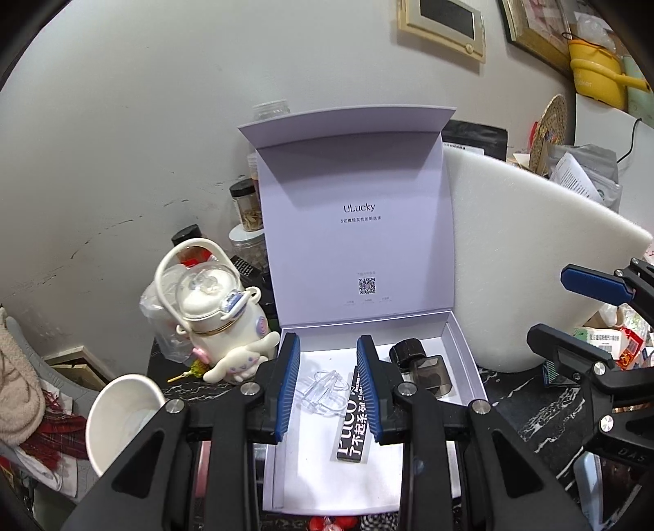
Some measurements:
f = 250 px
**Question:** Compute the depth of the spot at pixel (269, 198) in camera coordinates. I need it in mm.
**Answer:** 275 mm

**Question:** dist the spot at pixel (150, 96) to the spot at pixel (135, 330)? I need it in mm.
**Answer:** 559 mm

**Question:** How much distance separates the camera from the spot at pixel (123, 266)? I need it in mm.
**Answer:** 420 mm

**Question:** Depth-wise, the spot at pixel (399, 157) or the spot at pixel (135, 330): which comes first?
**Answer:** The spot at pixel (399, 157)

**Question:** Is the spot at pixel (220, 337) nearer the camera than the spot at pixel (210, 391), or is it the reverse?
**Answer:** The spot at pixel (220, 337)

